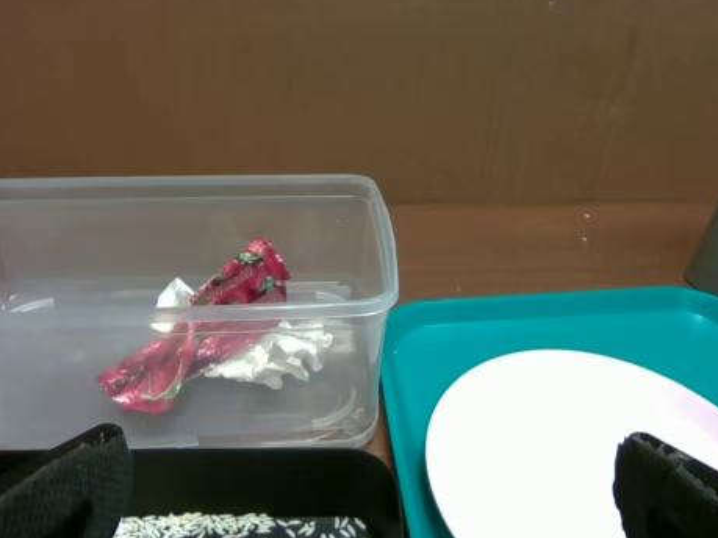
**Question:** Give me the range from the camera to the plain brown board wall located at column 341, row 85. Give it in millimeters.
**Answer:** 557 mm

**Question:** distance from camera to point column 312, row 282? Give it in millimeters.
**Answer:** 437 mm

**Question:** Of point column 36, row 446 and point column 208, row 180, which one is farther from the camera?
**Answer:** point column 208, row 180

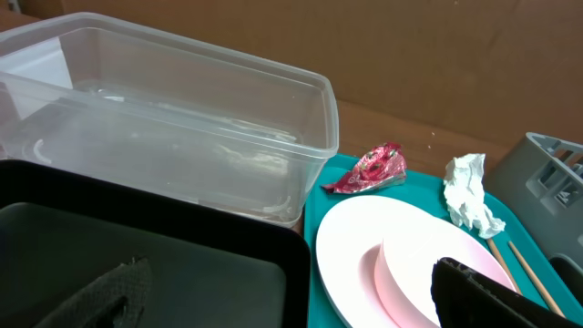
**Question:** Give me the range from the camera to point column 331, row 262. Give it in millimeters.
**Answer:** 264 mm

**Question:** distance from camera to point column 329, row 288? Give it in millimeters.
**Answer:** 239 mm

**Question:** Of the wrapper located at column 373, row 170 and the plate located at column 365, row 246, which one is farther from the camera?
**Answer:** the wrapper

